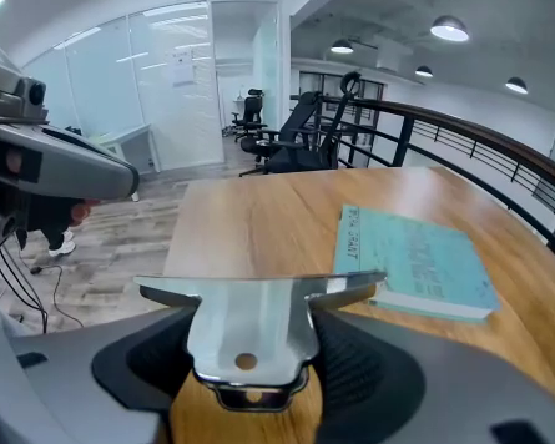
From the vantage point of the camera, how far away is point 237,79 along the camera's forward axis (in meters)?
3.655

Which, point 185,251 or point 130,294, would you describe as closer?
point 185,251

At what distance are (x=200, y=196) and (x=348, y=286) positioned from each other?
393 mm

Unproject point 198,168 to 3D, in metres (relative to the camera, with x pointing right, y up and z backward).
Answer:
(-1.147, 0.788, -2.550)

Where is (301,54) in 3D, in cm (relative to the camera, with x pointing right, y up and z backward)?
(74.4, 436.1, -394.6)

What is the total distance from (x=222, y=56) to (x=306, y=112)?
325.1 cm

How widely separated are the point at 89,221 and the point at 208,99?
2.144 metres

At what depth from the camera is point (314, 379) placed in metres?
0.158

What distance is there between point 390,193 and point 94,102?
136.96 inches

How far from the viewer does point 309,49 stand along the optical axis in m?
3.795

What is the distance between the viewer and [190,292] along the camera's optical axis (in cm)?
8.7

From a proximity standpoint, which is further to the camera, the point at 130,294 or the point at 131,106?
the point at 131,106

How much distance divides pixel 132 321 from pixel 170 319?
0.61 inches

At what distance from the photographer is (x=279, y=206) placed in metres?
0.389

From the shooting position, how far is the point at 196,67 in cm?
188.4

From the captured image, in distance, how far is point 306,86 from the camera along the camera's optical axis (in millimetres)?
4855

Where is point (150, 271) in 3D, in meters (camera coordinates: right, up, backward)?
(-0.857, -0.344, -1.084)

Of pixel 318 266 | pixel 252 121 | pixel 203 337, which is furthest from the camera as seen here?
pixel 252 121

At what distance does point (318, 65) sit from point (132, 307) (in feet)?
20.447

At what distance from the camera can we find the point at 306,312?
87mm

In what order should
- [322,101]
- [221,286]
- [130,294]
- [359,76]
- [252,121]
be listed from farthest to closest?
[252,121] → [322,101] → [359,76] → [130,294] → [221,286]

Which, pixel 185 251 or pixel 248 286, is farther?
pixel 185 251

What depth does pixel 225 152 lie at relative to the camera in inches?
124.91
